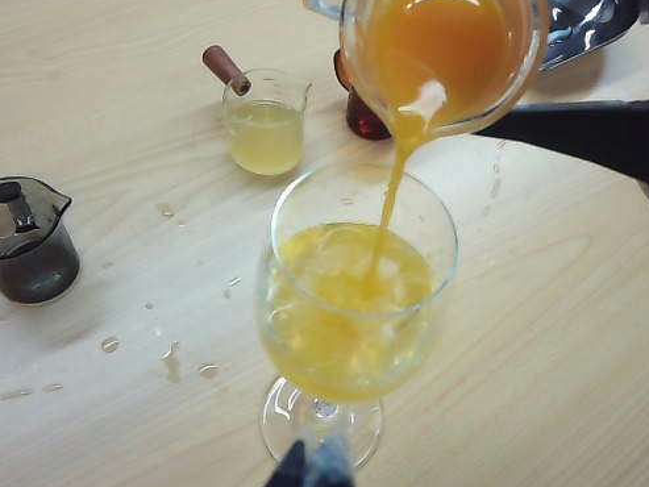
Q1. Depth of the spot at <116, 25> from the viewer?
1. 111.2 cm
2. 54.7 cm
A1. 2

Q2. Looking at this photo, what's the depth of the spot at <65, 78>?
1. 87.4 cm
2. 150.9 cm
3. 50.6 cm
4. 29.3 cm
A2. 3

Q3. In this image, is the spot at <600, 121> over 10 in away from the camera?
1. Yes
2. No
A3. 2

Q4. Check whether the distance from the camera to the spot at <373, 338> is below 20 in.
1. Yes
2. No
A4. 1

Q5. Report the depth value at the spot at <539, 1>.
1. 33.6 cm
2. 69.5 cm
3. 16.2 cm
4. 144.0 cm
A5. 3

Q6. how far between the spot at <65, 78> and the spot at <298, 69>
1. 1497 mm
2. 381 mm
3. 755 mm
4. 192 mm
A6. 4

